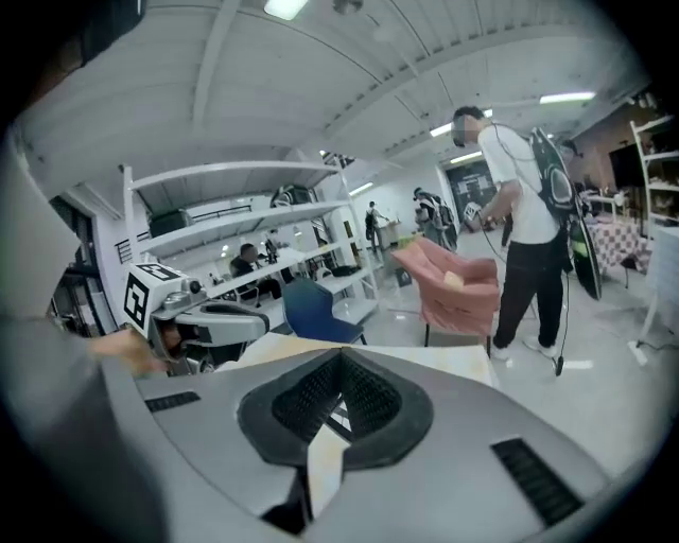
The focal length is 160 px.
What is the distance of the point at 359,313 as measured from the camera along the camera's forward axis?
1917 mm

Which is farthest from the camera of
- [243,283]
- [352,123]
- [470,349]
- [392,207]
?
[392,207]

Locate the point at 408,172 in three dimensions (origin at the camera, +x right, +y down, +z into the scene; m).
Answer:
(2.141, -3.097, 4.360)

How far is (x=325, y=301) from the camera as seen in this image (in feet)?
4.50

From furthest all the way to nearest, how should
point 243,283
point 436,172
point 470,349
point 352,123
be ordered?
point 436,172 → point 352,123 → point 243,283 → point 470,349

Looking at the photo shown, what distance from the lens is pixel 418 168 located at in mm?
4143

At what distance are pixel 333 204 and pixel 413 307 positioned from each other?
5.320 ft

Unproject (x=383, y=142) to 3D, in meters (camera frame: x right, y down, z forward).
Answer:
(0.990, -2.983, 3.080)

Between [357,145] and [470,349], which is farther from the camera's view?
[357,145]

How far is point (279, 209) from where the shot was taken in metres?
1.22

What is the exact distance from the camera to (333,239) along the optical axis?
89.88 inches

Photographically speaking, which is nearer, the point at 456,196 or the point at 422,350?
the point at 422,350

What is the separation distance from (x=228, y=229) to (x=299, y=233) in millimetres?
3462

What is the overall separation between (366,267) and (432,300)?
108.2 centimetres

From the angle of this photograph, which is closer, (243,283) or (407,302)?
(243,283)

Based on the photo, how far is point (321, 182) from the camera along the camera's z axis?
208.7 cm

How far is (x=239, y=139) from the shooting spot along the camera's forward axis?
58.30 inches

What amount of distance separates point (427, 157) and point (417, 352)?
558.4 cm

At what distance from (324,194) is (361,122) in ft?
5.36

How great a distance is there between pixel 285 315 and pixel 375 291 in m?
1.24

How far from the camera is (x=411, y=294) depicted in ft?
7.63

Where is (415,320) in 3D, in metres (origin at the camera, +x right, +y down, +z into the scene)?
(0.861, 0.584, 1.711)

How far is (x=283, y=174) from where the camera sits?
1.43 m
